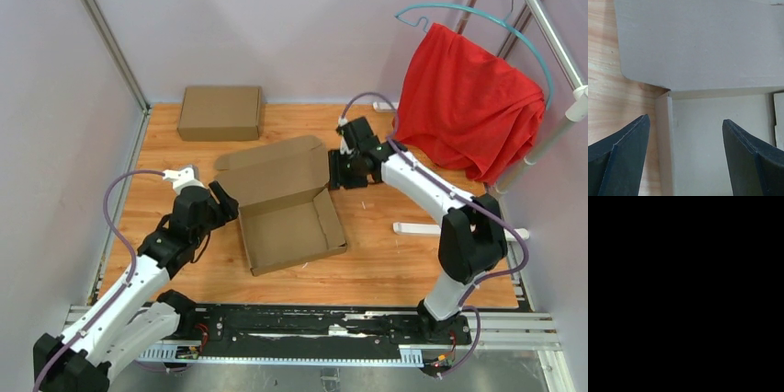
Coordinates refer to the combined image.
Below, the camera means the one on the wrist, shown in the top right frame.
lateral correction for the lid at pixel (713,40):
right
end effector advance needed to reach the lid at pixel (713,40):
17.9 centimetres
